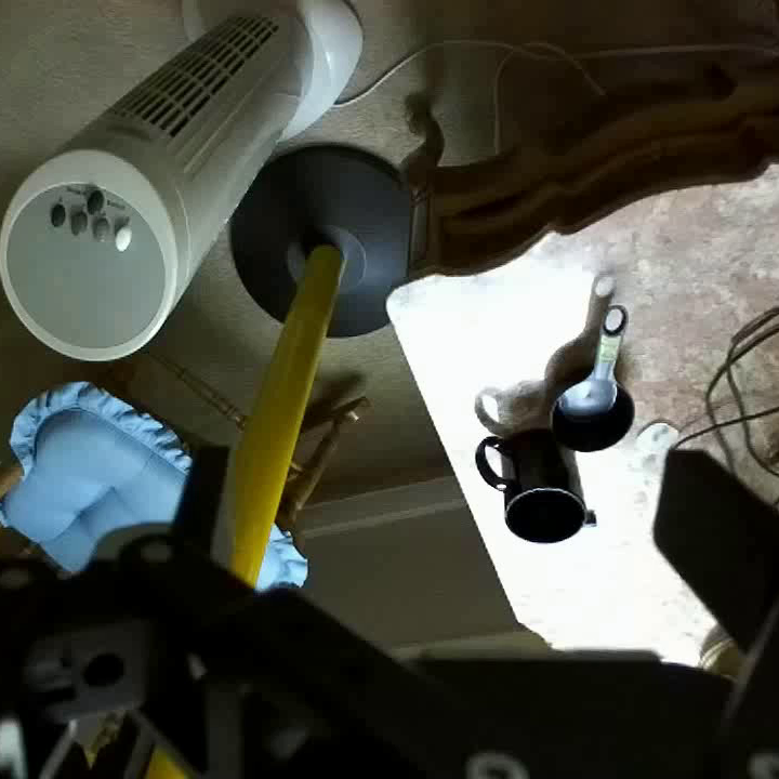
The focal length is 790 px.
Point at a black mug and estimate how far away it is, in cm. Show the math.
Location: (544, 506)
Edge pixels: (511, 436), (564, 539)
Size in pixels = sqrt((564 - 511)**2 + (539 - 436)**2) = 116 px
Physical size ~ 12.0 cm
Depth = focal length * physical size / size in pixels = 790 * 12.0 / 116 = 81.7 cm
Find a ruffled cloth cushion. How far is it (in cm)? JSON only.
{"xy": [102, 458], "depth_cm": 114.4}
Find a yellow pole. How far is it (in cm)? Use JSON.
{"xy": [261, 461], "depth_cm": 88.5}
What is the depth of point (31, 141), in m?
1.358
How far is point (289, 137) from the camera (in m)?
1.285
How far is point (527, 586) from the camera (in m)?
1.016
